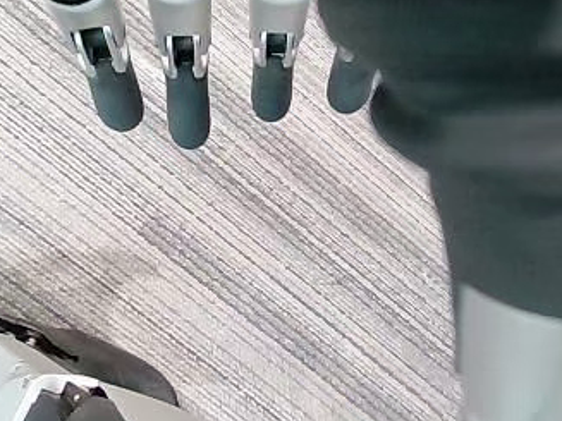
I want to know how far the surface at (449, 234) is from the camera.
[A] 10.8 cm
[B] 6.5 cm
B
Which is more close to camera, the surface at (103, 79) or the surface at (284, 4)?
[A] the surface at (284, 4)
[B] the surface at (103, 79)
A
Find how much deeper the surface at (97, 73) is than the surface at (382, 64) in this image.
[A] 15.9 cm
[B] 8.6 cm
B
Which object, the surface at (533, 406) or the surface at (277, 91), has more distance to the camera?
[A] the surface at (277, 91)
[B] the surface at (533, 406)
A
